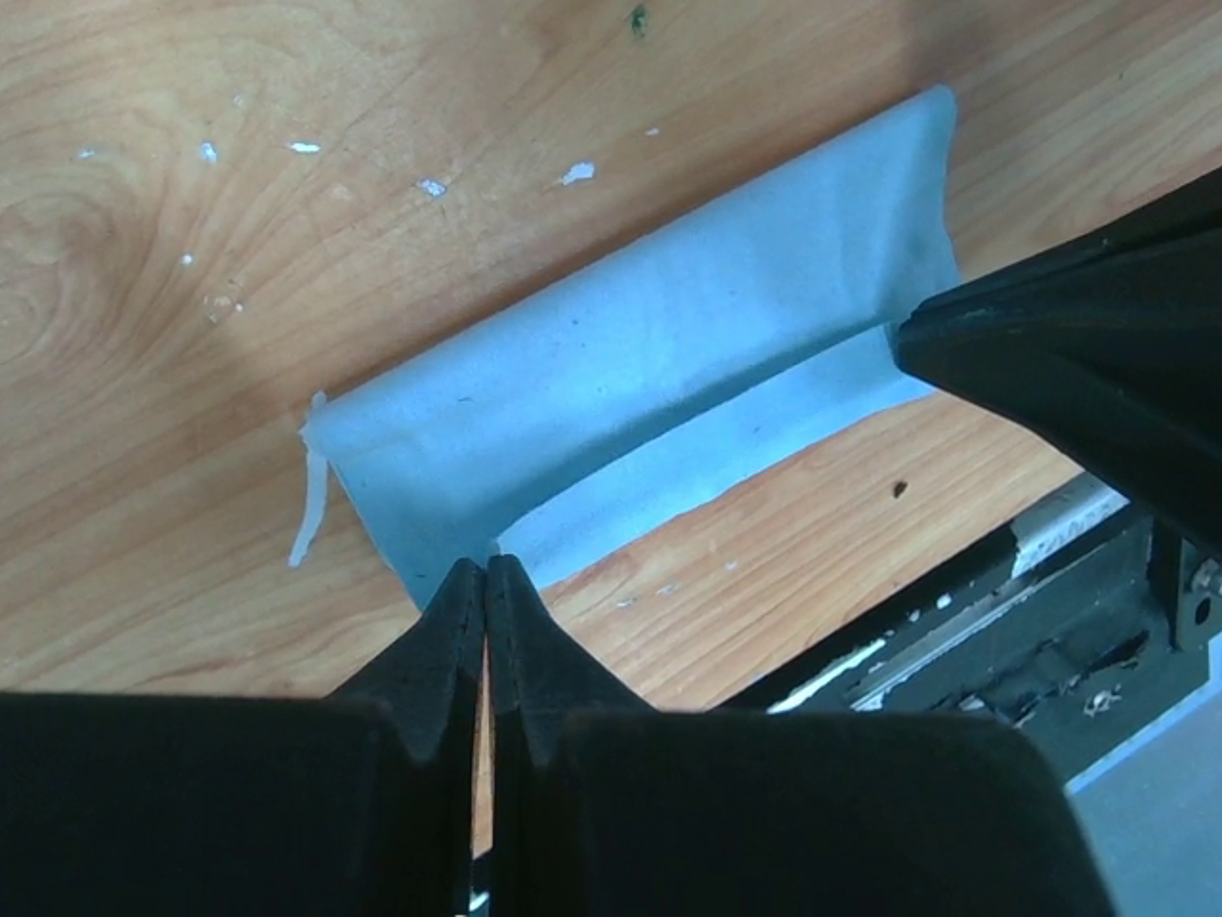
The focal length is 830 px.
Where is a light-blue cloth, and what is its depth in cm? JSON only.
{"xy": [598, 409], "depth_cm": 16.0}
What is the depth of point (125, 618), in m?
0.146
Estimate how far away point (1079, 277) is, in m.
0.130
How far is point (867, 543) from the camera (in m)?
0.205
